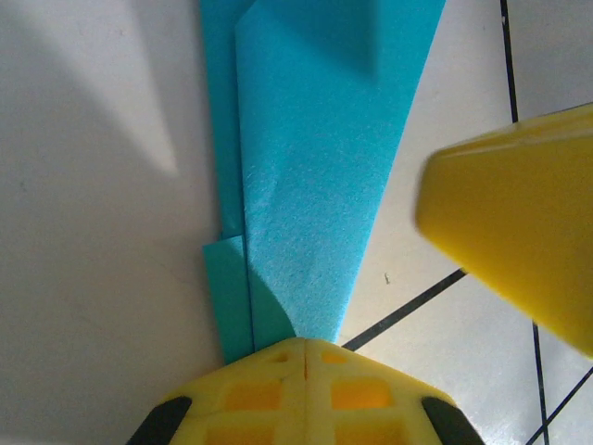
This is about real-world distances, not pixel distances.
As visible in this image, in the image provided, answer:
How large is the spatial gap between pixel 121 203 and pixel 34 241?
0.052ft

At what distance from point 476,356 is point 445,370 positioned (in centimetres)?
1.8

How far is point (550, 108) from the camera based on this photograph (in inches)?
5.74

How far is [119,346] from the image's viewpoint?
73mm

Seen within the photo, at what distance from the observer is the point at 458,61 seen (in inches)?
4.53

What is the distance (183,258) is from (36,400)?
0.036 meters

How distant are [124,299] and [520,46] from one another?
0.498 feet

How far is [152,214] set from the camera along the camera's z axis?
0.242ft

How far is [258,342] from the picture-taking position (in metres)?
0.084

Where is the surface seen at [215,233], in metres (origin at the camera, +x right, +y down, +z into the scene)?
(-0.017, 0.002, 0.081)

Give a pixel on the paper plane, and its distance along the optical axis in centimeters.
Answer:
(315, 167), 8.7 centimeters

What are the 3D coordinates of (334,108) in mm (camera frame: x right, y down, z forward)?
(10, -28, 88)

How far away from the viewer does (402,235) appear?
11.0cm

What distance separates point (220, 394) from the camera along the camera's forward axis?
67 mm

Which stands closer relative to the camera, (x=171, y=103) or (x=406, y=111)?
(x=171, y=103)

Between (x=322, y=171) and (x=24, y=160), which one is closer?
(x=24, y=160)

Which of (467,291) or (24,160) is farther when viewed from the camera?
(467,291)

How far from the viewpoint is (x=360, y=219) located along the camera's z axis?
98 mm
